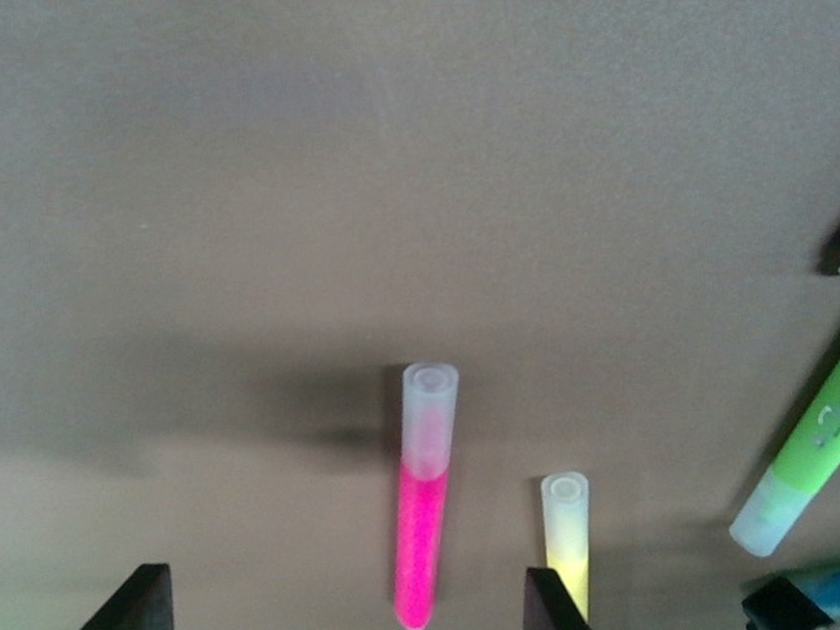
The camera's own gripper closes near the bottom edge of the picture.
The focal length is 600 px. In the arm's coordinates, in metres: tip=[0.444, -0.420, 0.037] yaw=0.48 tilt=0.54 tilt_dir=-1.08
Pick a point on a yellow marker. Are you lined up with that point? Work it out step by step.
Yellow marker: at (565, 533)
Spot straight below the gripper: (353, 475)
Offset right in the image ≈ 0.075 m
Offset up in the image ≈ -0.024 m
Image right, in the arm's axes = (cos(yaw), sin(yaw)) = (cos(0.48), sin(0.48)) = (0.887, 0.462)
Image up, in the arm's axes = (-sin(yaw), cos(yaw)) = (-0.462, 0.887)
Move = offset right × image right + offset up × image up = 0.075 × (0.887, 0.462) + (-0.024) × (-0.462, 0.887) = (0.078, 0.013) m
Target = tip + move = (0.444, -0.420) + (0.078, 0.013) = (0.522, -0.407) m
Distance to move = √(0.078² + 0.013²) = 0.079 m
Lined up (within 0.02 m)? 0.079 ≥ 0.02, so no
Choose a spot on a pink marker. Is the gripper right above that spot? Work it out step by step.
Pink marker: at (420, 519)
Spot straight below the gripper: (353, 475)
Offset right in the image ≈ 0.022 m
Offset up in the image ≈ -0.010 m
Image right, in the arm's axes = (cos(yaw), sin(yaw)) = (cos(0.48), sin(0.48)) = (0.887, 0.462)
Image up, in the arm's axes = (-sin(yaw), cos(yaw)) = (-0.462, 0.887)
Move = offset right × image right + offset up × image up = 0.022 × (0.887, 0.462) + (-0.010) × (-0.462, 0.887) = (0.024, 0.001) m
Target = tip + move = (0.444, -0.420) + (0.024, 0.001) = (0.468, -0.419) m
Distance to move = √(0.024² + 0.001²) = 0.024 m
Lined up (within 0.02 m)? 0.024 ≥ 0.02, so no
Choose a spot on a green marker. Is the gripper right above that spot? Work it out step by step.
Green marker: at (814, 448)
Spot straight below the gripper: (353, 475)
Offset right in the image ≈ 0.146 m
Offset up in the image ≈ 0.016 m
Image right, in the arm's axes = (cos(yaw), sin(yaw)) = (cos(0.48), sin(0.48)) = (0.887, 0.462)
Image up, in the arm's axes = (-sin(yaw), cos(yaw)) = (-0.462, 0.887)
Move = offset right × image right + offset up × image up = 0.146 × (0.887, 0.462) + 0.016 × (-0.462, 0.887) = (0.122, 0.082) m
Target = tip + move = (0.444, -0.420) + (0.122, 0.082) = (0.566, -0.338) m
Distance to move = √(0.122² + 0.082²) = 0.147 m
Lined up (within 0.02 m)? 0.147 ≥ 0.02, so no
